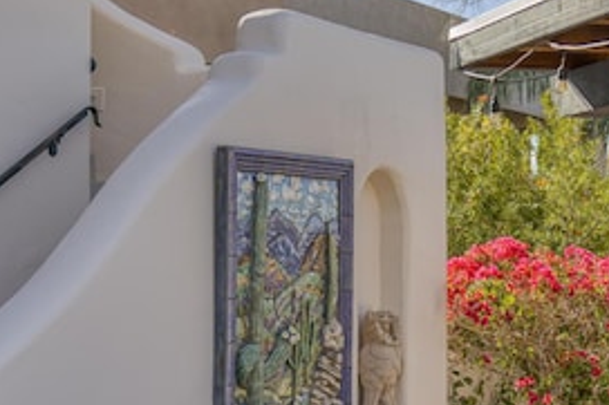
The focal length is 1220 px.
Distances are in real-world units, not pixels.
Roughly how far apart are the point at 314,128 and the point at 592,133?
10.8 metres

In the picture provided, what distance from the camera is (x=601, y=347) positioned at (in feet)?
24.7

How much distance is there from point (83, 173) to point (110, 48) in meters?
1.10

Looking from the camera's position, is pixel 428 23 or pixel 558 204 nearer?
pixel 558 204

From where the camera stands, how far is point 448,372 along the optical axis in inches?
297

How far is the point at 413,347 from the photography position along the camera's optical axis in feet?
22.0

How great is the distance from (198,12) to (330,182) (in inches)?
221

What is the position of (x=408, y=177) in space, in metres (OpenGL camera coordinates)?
(0.57, 0.13, -6.81)

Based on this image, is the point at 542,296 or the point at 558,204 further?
the point at 558,204

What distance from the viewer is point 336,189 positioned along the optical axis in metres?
6.07

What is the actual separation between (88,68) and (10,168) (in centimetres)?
94

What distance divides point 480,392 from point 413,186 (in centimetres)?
154

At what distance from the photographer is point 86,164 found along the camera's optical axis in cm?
665

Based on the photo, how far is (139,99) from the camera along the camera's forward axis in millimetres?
7367

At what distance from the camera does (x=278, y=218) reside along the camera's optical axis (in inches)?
220

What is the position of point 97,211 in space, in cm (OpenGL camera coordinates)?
(-82, -3, -481)

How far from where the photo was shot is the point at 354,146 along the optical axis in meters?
6.34

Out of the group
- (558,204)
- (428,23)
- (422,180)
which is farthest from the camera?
(428,23)

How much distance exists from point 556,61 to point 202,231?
1793 millimetres

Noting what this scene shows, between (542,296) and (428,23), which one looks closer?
(542,296)

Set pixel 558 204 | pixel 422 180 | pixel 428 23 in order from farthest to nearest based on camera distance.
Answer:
1. pixel 428 23
2. pixel 558 204
3. pixel 422 180

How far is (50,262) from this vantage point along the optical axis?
4581 millimetres

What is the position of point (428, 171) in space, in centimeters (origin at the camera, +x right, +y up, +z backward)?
(70, 17, -701)
